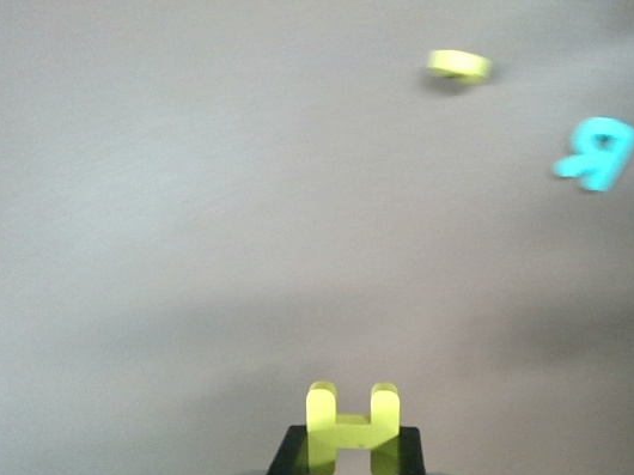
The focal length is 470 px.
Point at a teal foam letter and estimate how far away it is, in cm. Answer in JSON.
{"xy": [605, 142], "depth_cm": 23.7}
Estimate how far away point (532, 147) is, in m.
0.244
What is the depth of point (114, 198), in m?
0.276
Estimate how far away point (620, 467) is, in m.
0.280
